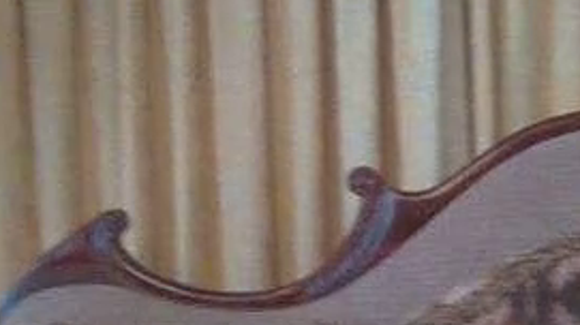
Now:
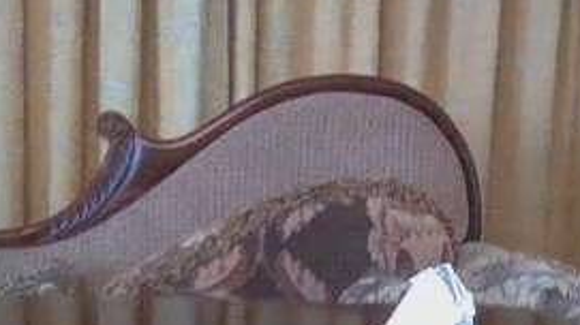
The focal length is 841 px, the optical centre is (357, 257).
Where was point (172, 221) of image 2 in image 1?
[431, 276]
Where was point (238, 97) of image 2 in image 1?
[482, 141]
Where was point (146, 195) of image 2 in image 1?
[401, 250]
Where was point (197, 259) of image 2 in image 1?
[463, 316]
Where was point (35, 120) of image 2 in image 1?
[280, 179]
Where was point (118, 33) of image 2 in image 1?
[357, 86]
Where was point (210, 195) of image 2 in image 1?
[467, 246]
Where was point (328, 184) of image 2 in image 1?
out of view
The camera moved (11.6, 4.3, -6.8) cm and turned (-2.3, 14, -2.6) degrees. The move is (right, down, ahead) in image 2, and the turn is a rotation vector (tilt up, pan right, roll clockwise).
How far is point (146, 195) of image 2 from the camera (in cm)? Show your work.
Same point in image 1: (401, 250)
Lens distortion: small
Corrected for the turn = (401, 250) rotated by (2.3, -14, 2.6) degrees = (194, 213)
Shift in x = 194 - 146 = 48 px
Pixels from centre = 194 - 357 = -163 px
Depth = (focal length * move right - pixels from centre * move ahead) / shift = (841 * 11.6 - (-163) * (-6.8)) / 48 = (9755.6 - 1108.4) / 48 = 8647.2 / 48 = 180.2 cm
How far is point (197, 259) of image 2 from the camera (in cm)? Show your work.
Same point in image 1: (463, 316)
Lens distortion: small
Corrected for the turn = (463, 316) rotated by (2.3, -14, 2.6) degrees = (254, 282)
Shift in x = 254 - 197 = 57 px
Pixels from centre = 254 - 357 = -103 px
Depth = (focal length * move right - pixels from centre * move ahead) / shift = (841 * 11.6 - (-103) * (-6.8)) / 57 = (9755.6 - 700.4) / 57 = 9055.2 / 57 = 158.9 cm
